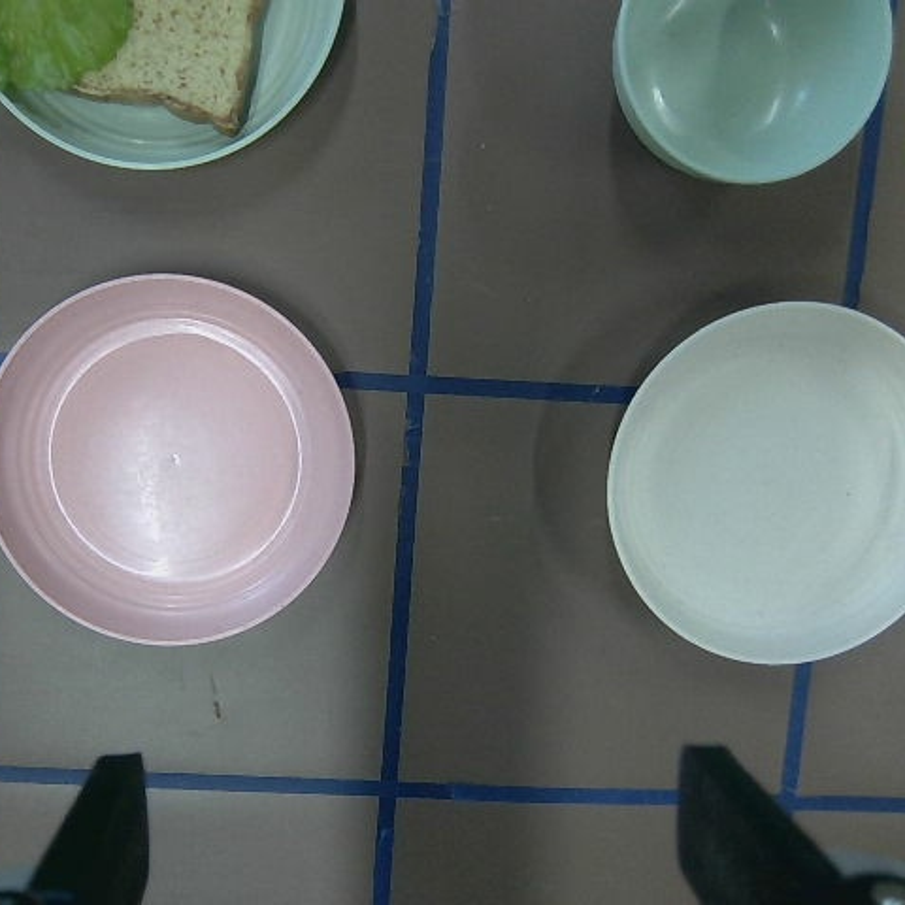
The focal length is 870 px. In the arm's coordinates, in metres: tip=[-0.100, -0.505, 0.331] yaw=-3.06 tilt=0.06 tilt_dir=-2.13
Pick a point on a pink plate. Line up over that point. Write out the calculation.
Pink plate: pixel (168, 444)
Spot straight below the gripper: (345, 521)
Gap right in the image ≈ -0.099 m
Gap up in the image ≈ 0.044 m
Image right, in the arm's axes = (cos(yaw), sin(yaw)) = (cos(-3.06), sin(-3.06)) = (-0.997, -0.082)
Image up, in the arm's axes = (-sin(yaw), cos(yaw)) = (0.082, -0.997)
Move = gap right × image right + gap up × image up = -0.099 × (-0.997, -0.082) + 0.044 × (0.082, -0.997) = (0.102, -0.036) m
Goal = tip + move = (-0.100, -0.505) + (0.102, -0.036) = (0.002, -0.541) m
Length of the move = √(0.102² + (-0.036)²) = 0.108 m
Lined up before moving (within 0.02 m)? 0.108 ≥ 0.02, so no
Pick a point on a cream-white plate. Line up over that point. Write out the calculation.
Cream-white plate: pixel (772, 494)
Spot straight below the gripper: (345, 521)
Gap right in the image ≈ 0.245 m
Gap up in the image ≈ 0.007 m
Image right, in the arm's axes = (cos(yaw), sin(yaw)) = (cos(-3.06), sin(-3.06)) = (-0.997, -0.082)
Image up, in the arm's axes = (-sin(yaw), cos(yaw)) = (0.082, -0.997)
Move = gap right × image right + gap up × image up = 0.245 × (-0.997, -0.082) + 0.007 × (0.082, -0.997) = (-0.244, -0.027) m
Goal = tip + move = (-0.100, -0.505) + (-0.244, -0.027) = (-0.344, -0.532) m
Length of the move = √((-0.244)² + (-0.027)²) = 0.245 m
Lined up before moving (within 0.02 m)? 0.245 ≥ 0.02, so no
